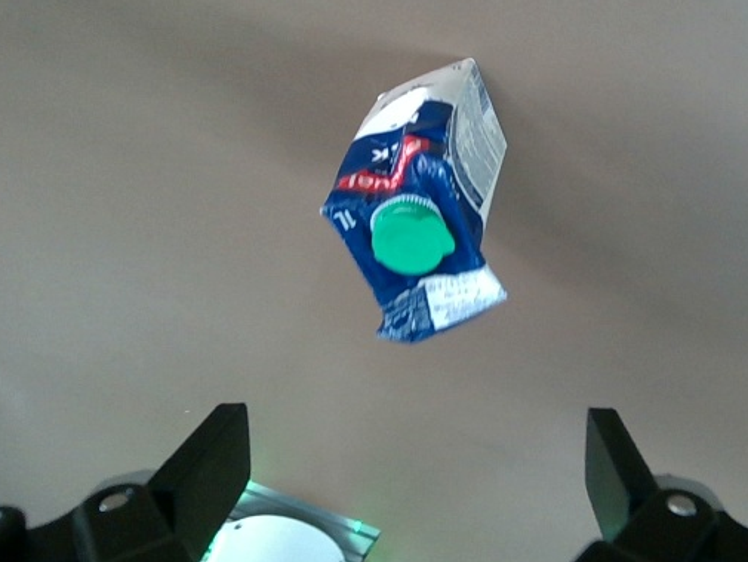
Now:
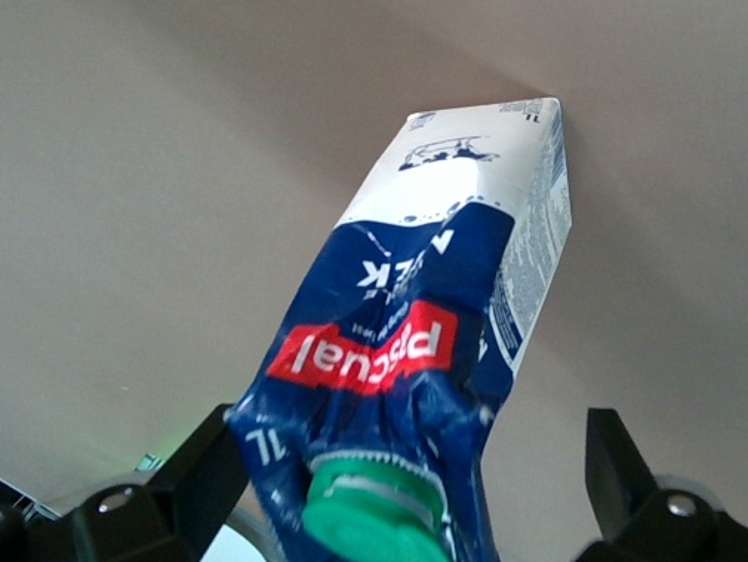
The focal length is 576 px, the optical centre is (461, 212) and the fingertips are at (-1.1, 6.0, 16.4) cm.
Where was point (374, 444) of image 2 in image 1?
[399, 194]
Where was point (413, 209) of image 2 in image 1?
[394, 121]
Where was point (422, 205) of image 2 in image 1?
[398, 118]
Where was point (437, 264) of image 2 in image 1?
[413, 126]
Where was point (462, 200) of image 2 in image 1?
[420, 104]
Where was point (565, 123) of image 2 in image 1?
[483, 76]
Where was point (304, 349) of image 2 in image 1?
[352, 178]
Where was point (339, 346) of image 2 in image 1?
[371, 177]
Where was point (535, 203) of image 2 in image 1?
[472, 119]
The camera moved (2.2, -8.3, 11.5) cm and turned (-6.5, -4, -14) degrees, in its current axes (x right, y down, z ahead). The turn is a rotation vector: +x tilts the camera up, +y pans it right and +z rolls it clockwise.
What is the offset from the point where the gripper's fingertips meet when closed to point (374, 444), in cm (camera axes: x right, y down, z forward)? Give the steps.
In image 1: (399, 194)
Lens distortion: small
With the camera's turn undone = (399, 194) rotated by (6.5, 4, 14) degrees = (453, 119)
Parallax in y = 119 - 444 = -325 px
Pixels from centre = 119 - 212 = -93 px
Depth = (focal length · move down - pixels from centre · move ahead) / parallax = (576 · (-8.3) - (-93) · 11.5) / (-325) = (-4780.8 - (-1069.5)) / (-325) = -3711.3 / (-325) = 11.4 cm
Right of the camera = (x - centre x) · depth / focal length = (374 - 461) · 11.4 / 576 = -1.7 cm
Down from the camera = (y - centre y) · depth / focal length = (444 - 212) · 11.4 / 576 = 4.6 cm
From the fingertips = (right, down, depth) - fingertips = (-1.7, 4.6, 11.4) - (-1.1, 6.0, 16.4) = (-0.6, -1.4, -5.0) cm
Between the fingers? no
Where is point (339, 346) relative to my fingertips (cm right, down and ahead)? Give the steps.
In image 1: (371, 177)
Lens distortion: small
With the camera's turn undone = (371, 177) rotated by (6.5, 4, 14) degrees = (430, 96)
Parallax in y = 96 - 346 = -250 px
Pixels from centre = 96 - 212 = -116 px
Depth = (focal length · move down - pixels from centre · move ahead) / parallax = (576 · (-8.3) - (-116) · 11.5) / (-250) = (-4780.8 - (-1334)) / (-250) = -3446.8 / (-250) = 13.8 cm
Right of the camera = (x - centre x) · depth / focal length = (339 - 461) · 13.8 / 576 = -2.9 cm
Down from the camera = (y - centre y) · depth / focal length = (346 - 212) · 13.8 / 576 = 3.2 cm
From the fingertips = (right, down, depth) - fingertips = (-2.9, 3.2, 13.8) - (-1.1, 6.0, 16.4) = (-1.8, -2.8, -2.6) cm
Between the fingers? no
